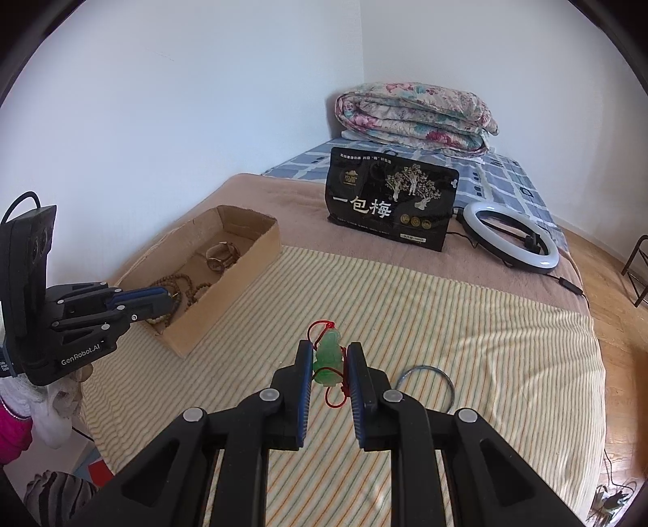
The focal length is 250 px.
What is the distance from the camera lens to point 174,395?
9.68 inches

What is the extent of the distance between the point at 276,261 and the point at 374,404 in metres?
0.358

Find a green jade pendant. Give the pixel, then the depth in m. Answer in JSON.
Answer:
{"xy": [327, 359], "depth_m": 0.123}

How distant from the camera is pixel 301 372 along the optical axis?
0.301 feet

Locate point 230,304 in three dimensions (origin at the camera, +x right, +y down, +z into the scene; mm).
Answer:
(-136, 31, 339)

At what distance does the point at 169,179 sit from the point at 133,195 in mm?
109

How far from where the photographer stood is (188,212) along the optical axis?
1.865 feet

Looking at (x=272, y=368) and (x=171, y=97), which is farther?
(x=171, y=97)

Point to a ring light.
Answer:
[510, 235]

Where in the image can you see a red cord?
(334, 399)

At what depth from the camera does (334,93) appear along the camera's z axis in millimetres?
984

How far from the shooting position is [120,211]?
16.17 inches

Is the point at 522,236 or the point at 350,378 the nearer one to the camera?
the point at 350,378

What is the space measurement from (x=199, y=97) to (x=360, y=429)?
75.1cm

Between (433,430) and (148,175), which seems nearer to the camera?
(433,430)

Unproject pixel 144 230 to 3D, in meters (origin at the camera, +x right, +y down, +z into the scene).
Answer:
(-0.447, -0.129, 0.488)

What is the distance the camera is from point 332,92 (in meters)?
0.967

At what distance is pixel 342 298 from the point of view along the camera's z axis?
34.4 centimetres

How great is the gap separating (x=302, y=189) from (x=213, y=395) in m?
0.522

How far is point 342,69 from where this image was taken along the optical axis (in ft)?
3.113
